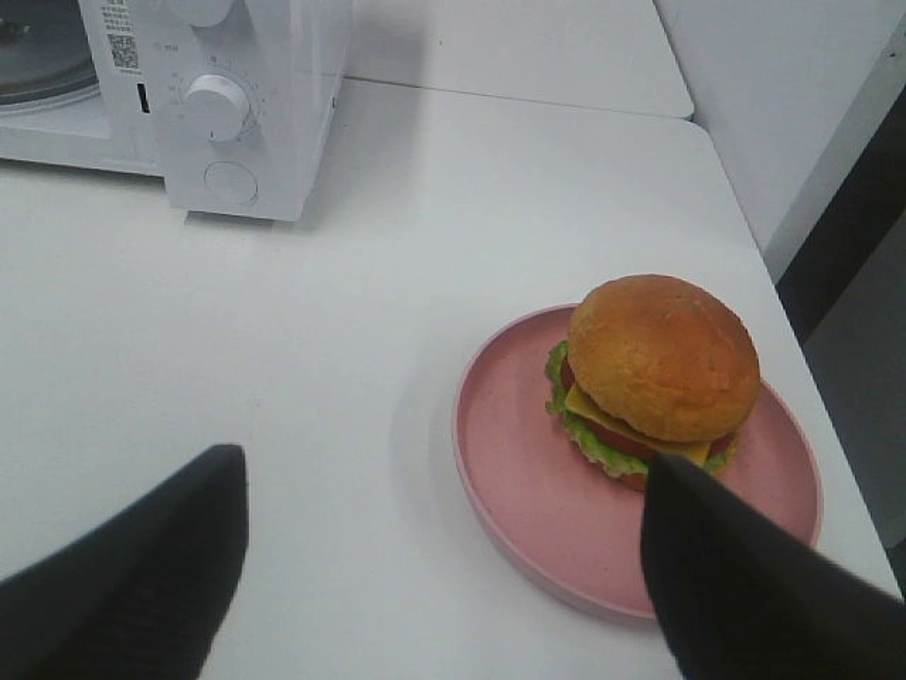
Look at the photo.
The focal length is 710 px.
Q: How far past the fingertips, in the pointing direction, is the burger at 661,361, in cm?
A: 21.3 centimeters
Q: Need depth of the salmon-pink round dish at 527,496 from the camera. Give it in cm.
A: 37.8 centimeters
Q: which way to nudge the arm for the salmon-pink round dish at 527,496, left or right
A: right
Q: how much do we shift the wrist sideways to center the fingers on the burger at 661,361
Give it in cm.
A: right 10.6 centimeters
